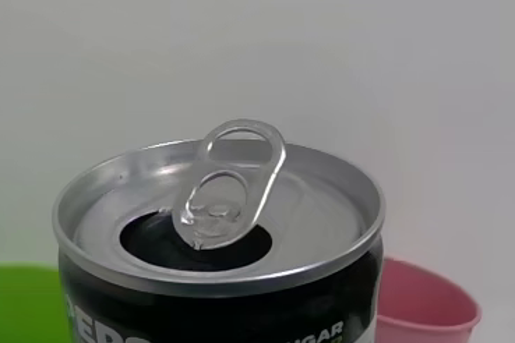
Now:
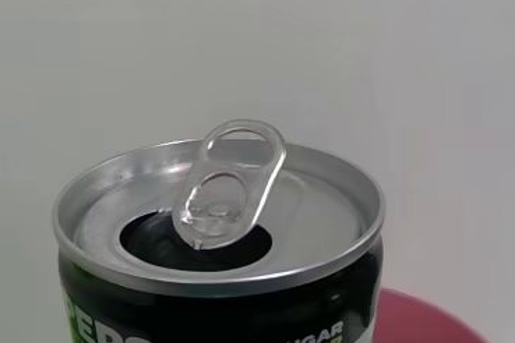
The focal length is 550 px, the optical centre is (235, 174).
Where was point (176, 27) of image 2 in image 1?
[248, 53]
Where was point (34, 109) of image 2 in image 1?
[151, 105]
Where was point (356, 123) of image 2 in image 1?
[371, 132]
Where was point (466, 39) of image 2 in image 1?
[459, 74]
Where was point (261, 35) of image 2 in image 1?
[306, 62]
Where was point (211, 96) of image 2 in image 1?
[268, 105]
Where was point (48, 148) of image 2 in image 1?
[156, 133]
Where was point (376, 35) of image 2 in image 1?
[389, 67]
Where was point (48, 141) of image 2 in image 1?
[157, 128]
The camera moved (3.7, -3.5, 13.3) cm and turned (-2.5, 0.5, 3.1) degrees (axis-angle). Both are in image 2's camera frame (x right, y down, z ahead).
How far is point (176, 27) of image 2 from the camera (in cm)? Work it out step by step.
In image 1: (248, 53)
Lens distortion: small
With the camera's turn undone = (248, 53) rotated by (2.5, -0.5, -3.1) degrees = (236, 27)
Parallax in x = 236 - 176 = 60 px
Pixels from centre = 236 - 235 = 1 px
Depth = (focal length * move right - pixels from centre * move ahead) / parallax = (550 * 3.7 - 1 * 13.3) / 60 = (2035 - 13.3) / 60 = 2021.7 / 60 = 33.7 cm
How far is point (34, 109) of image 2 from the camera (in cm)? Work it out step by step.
In image 1: (151, 105)
Lens distortion: small
With the camera's turn undone = (151, 105) rotated by (2.5, -0.5, -3.1) degrees = (141, 85)
Parallax in x = 141 - 34 = 107 px
Pixels from centre = 141 - 235 = -94 px
Depth = (focal length * move right - pixels from centre * move ahead) / parallax = (550 * 3.7 - (-94) * 13.3) / 107 = (2035 - (-1250.2)) / 107 = 3285.2 / 107 = 30.7 cm
